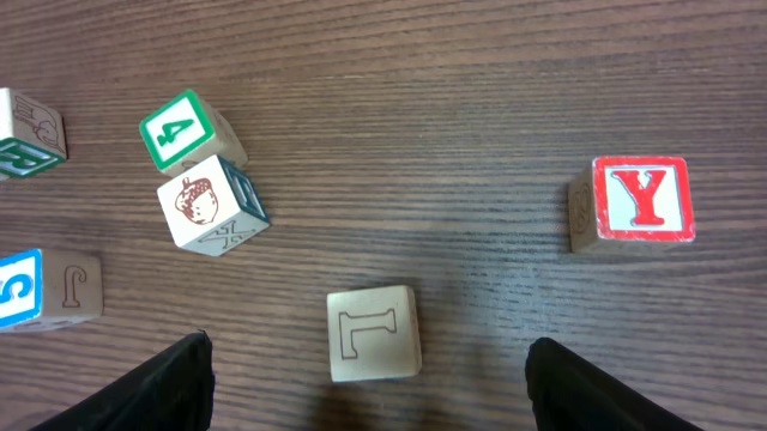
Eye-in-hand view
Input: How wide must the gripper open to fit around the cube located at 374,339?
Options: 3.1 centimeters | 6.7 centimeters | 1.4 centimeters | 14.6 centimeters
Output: 3.1 centimeters
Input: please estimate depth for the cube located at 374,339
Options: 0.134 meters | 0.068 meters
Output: 0.134 meters
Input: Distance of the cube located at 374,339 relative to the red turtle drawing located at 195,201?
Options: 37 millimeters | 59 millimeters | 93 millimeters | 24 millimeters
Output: 93 millimeters
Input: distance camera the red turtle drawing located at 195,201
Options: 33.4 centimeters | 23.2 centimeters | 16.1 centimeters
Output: 16.1 centimeters
